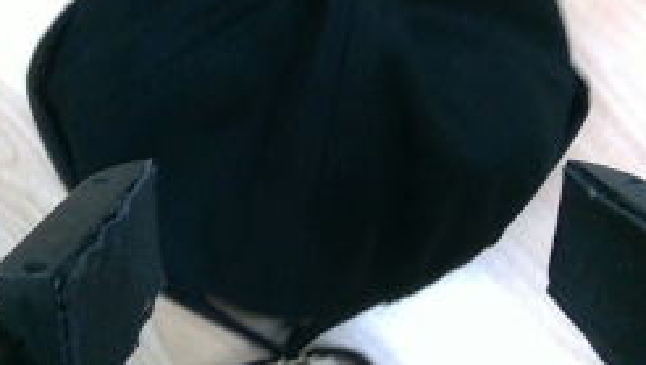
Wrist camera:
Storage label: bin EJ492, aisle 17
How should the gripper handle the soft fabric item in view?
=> It should pinch a fold of the fabric gently and lift it slowly, keeping the loose cord from snagging.
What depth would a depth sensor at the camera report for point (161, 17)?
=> Maybe 16.1 cm.
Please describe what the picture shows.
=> The picture shows a large black fabric item with thin dark cords at its lower end, resting on a pale wood-grained surface between two dark gripper fingers.
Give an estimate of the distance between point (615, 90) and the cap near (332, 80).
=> The distance is about 18.4 cm.
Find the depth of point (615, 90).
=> About 26.8 cm.
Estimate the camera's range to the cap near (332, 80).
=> I'd estimate 14.3 cm.
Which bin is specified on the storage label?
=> The storage label specifies bin EJ492.
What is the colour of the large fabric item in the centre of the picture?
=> Black.
